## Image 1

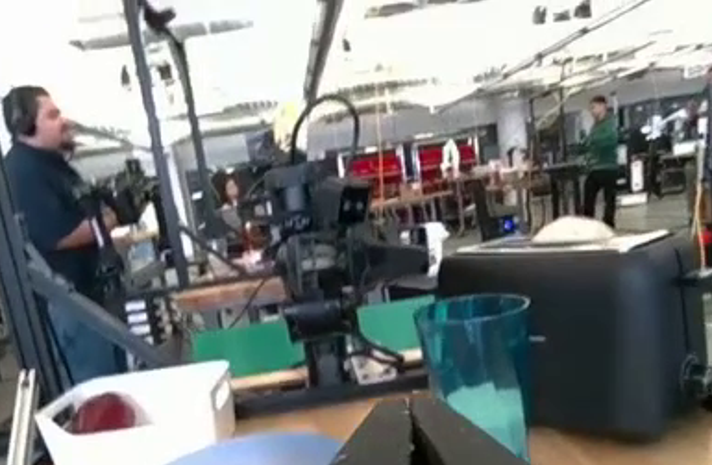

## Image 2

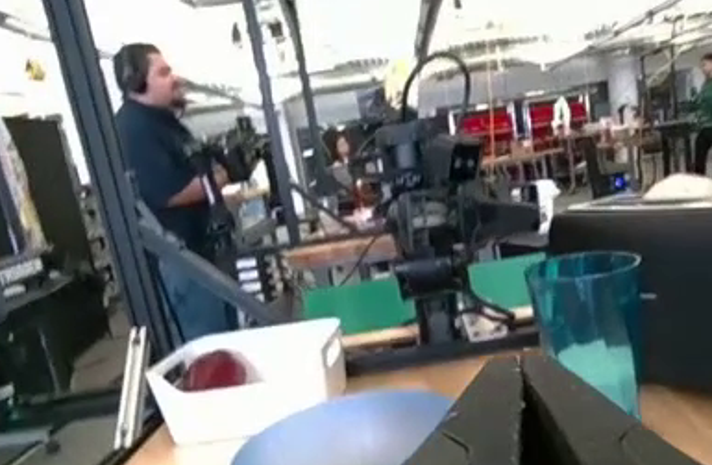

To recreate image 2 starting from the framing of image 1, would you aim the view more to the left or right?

Left

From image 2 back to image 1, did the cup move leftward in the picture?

Yes

